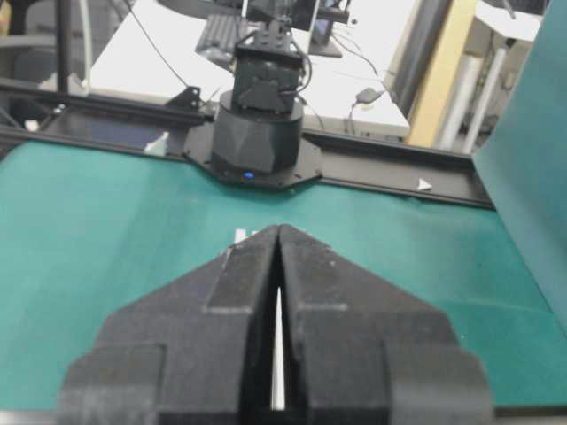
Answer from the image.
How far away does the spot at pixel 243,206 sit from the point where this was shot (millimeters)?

Approx. 764 mm.

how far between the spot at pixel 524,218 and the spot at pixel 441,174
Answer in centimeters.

Approx. 21.5 cm.

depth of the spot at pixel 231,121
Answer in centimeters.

Approx. 74.8 cm.

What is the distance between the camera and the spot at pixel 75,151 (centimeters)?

Approx. 81.6 cm.

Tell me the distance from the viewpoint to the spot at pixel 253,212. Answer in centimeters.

Approx. 75.5 cm.

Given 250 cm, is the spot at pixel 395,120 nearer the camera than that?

Yes.

